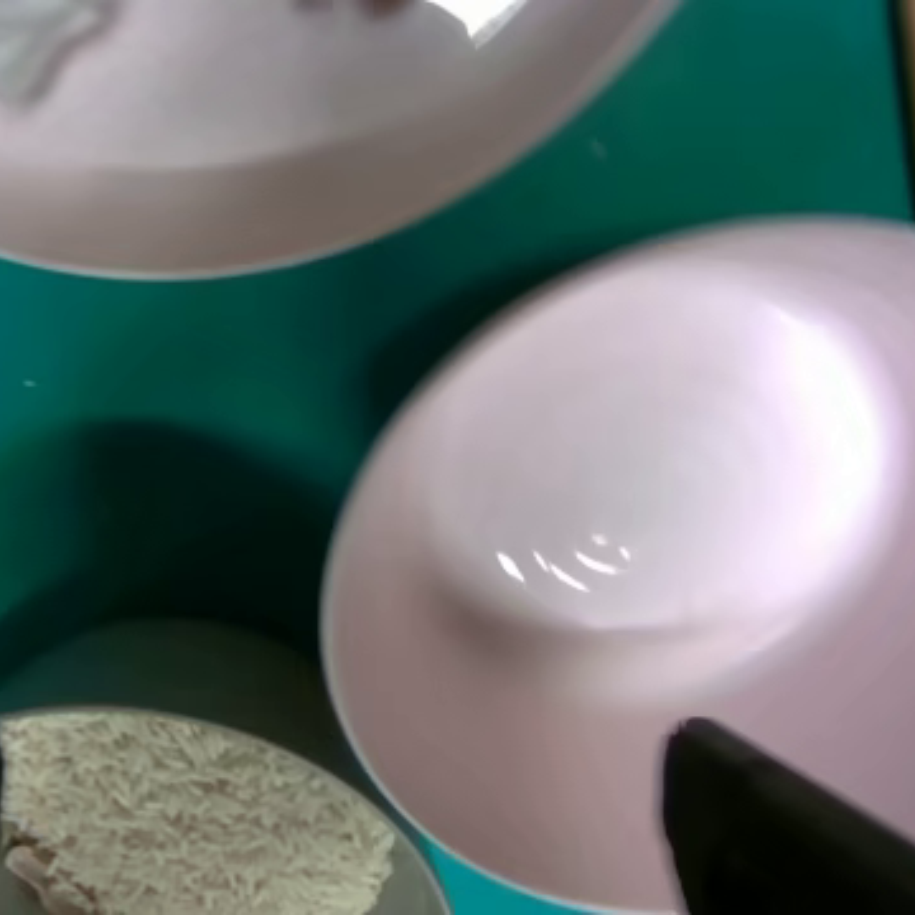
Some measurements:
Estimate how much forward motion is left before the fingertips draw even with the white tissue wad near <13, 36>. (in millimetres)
89
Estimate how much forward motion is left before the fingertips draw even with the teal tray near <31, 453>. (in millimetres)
87
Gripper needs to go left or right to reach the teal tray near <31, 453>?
left
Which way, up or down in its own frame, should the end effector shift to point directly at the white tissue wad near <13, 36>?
up
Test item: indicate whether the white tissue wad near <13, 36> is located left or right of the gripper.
left
